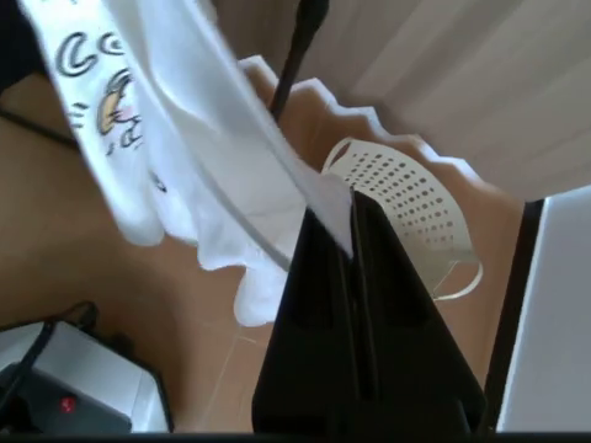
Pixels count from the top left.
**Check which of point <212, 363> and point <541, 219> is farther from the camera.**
point <541, 219>

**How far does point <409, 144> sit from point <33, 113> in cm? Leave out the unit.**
119.9

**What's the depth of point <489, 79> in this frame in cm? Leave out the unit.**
99.6

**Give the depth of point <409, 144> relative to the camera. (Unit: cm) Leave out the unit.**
142.5

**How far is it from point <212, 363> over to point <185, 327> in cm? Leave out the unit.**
12.8

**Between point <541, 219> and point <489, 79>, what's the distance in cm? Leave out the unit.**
65.4

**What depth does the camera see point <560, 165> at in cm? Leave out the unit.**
121.6

